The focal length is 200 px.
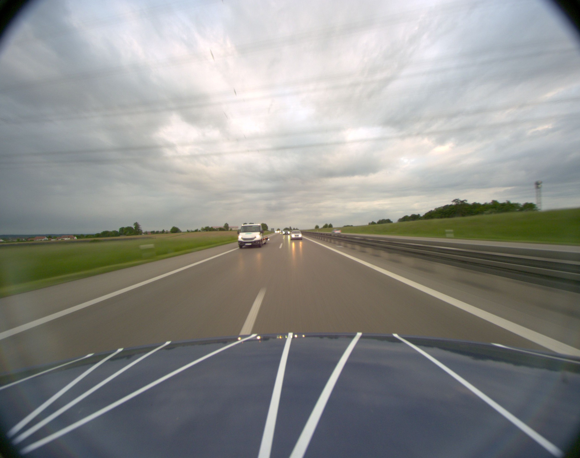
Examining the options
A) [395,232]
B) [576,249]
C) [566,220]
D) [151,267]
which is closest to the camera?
[151,267]

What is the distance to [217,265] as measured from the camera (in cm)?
1017

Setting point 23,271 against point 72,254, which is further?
point 72,254

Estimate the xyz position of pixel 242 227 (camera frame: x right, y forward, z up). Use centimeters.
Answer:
(-450, 1898, 40)

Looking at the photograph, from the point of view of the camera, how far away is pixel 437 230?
33.8m

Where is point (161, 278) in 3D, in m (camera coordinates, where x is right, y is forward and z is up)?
(-4.85, 7.62, -1.77)

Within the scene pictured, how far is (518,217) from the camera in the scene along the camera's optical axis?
2612cm

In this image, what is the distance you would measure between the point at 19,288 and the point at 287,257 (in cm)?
1064

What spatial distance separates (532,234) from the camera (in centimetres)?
1978

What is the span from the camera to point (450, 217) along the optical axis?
42672 mm

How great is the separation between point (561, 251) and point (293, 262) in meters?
16.3

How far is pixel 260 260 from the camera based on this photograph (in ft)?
36.3

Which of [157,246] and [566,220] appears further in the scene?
[566,220]

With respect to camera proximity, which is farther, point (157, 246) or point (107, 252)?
point (157, 246)

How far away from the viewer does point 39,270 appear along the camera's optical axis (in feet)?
26.8

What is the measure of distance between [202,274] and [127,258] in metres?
7.97

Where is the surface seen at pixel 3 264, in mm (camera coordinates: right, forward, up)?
(-10751, 7611, -1252)

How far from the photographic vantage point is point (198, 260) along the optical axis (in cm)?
1235

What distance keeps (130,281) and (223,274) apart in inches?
128

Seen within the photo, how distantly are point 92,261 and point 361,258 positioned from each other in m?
13.7

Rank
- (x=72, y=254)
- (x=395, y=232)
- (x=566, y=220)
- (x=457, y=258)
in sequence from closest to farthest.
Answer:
(x=457, y=258) < (x=72, y=254) < (x=566, y=220) < (x=395, y=232)

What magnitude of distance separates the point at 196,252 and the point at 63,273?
27.2ft

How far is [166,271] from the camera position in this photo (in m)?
9.08
